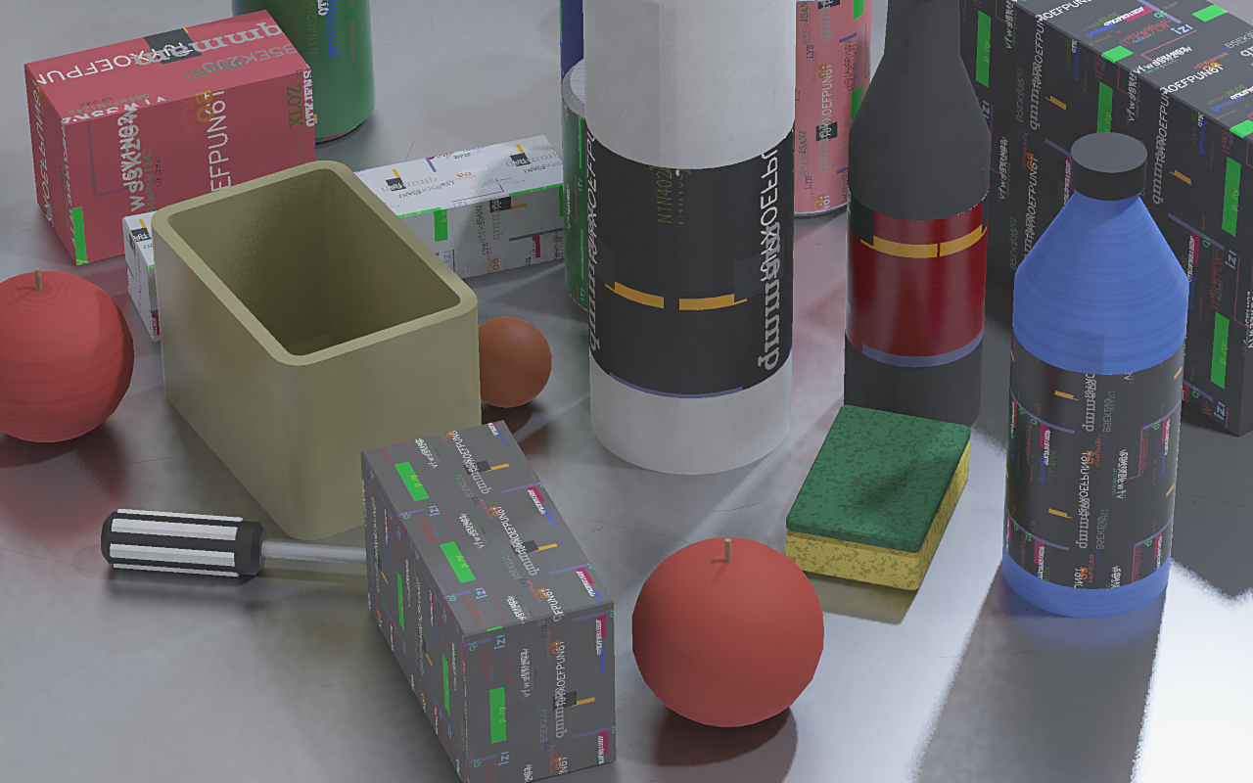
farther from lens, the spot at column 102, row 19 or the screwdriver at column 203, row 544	the spot at column 102, row 19
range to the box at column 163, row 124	2.1 m
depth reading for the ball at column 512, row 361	2.0 m
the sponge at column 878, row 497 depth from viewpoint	2.0 m
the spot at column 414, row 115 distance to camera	2.3 m
